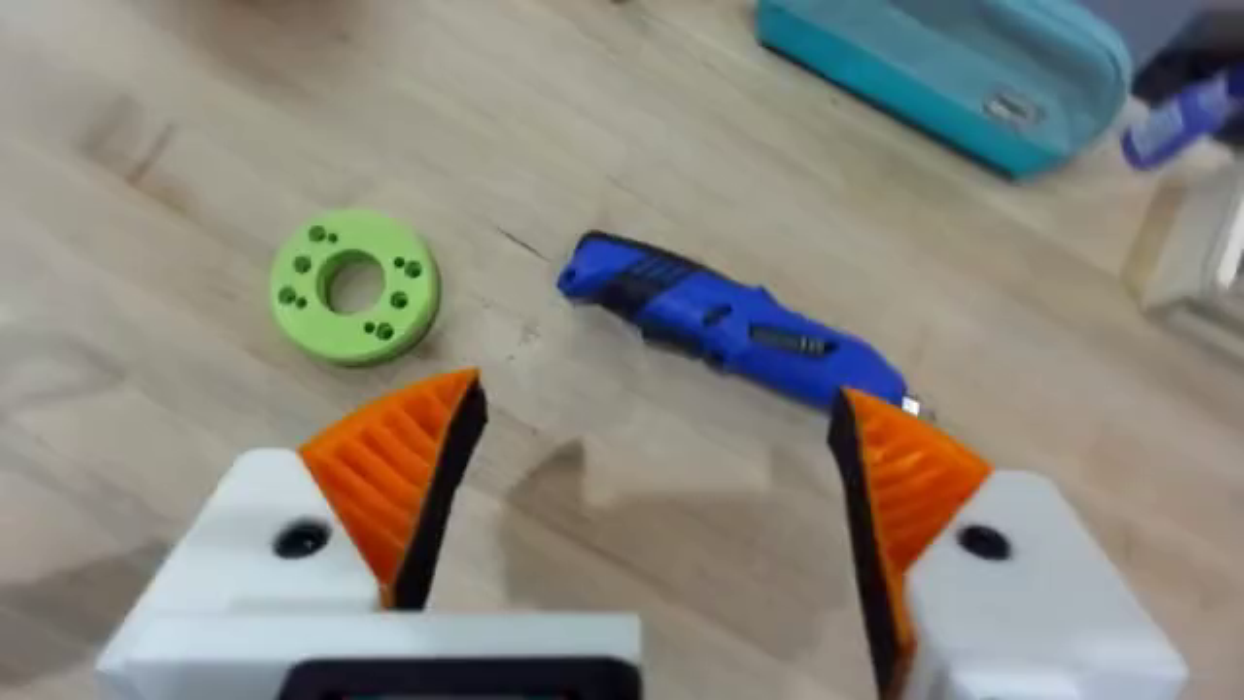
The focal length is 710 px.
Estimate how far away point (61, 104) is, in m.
0.42
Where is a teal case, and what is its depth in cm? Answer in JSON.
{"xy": [955, 70], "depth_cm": 43.7}
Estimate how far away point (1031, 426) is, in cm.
43.2
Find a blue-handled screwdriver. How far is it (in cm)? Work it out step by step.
Location: (729, 325)
Edge pixels: (570, 259), (911, 399)
Size in the image = sqrt((911 - 570)**2 + (399 - 259)**2) = 369 px
Real size ~ 20.6 cm
Distance from the camera = focal length * real size / size in the image = 710 * 20.6 / 369 = 39.6 cm
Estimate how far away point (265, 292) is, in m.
0.41
